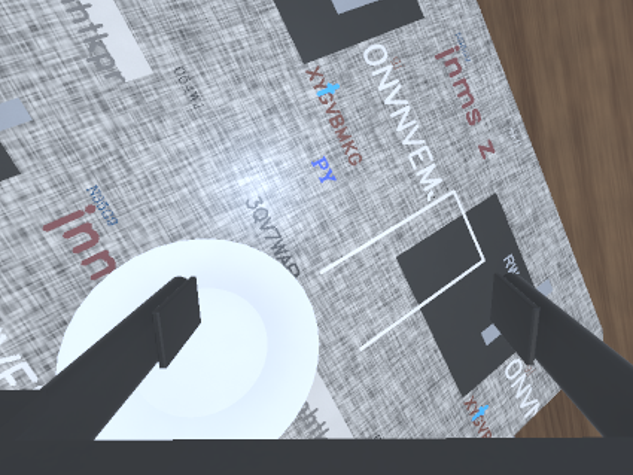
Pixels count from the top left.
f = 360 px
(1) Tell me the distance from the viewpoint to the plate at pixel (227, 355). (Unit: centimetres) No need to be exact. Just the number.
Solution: 23
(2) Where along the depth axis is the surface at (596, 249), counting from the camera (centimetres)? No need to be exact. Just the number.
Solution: 47
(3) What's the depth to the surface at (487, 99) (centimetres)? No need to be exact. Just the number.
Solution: 29
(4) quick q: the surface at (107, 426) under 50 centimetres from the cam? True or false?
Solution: true
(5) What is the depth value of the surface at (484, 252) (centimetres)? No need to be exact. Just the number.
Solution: 29
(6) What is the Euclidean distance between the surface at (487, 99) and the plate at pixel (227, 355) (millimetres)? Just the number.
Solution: 285
